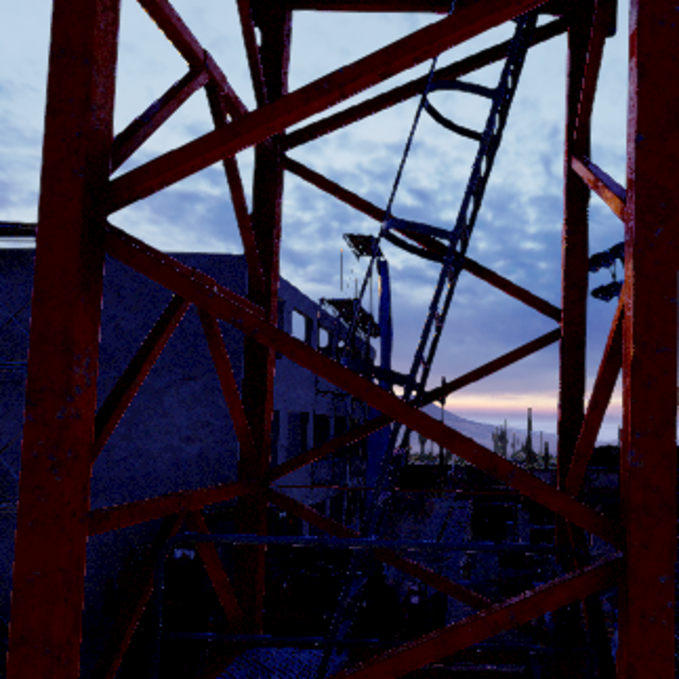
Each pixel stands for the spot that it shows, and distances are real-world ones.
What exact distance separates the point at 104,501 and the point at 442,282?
20325 mm

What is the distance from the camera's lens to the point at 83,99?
299cm

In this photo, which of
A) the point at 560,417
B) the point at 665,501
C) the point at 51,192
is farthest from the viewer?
the point at 560,417

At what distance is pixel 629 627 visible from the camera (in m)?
2.26

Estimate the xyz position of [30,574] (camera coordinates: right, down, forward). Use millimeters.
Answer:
(-1145, 906, 2764)

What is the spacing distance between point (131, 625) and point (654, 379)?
2.67 m

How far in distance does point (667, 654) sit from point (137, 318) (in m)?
21.9

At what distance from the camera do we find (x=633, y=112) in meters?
2.56

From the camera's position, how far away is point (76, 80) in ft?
9.85

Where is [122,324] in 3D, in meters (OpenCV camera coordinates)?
(-6.53, -0.36, 22.83)

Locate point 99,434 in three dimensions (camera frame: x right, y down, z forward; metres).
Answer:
(-1.00, 0.42, 3.12)

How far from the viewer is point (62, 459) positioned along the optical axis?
2.80 metres

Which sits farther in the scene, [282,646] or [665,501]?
[282,646]

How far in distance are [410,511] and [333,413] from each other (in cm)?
1708

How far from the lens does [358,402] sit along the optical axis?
39991 millimetres

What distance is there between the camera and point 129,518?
333 cm

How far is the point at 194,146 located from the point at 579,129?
9.71 ft

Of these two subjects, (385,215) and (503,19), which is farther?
(385,215)

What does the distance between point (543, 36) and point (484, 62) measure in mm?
484

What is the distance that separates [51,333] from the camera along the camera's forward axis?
9.45ft

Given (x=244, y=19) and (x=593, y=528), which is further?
(x=244, y=19)

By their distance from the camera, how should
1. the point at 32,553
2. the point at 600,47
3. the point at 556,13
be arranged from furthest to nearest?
the point at 556,13
the point at 600,47
the point at 32,553

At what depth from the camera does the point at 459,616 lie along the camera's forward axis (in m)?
22.2
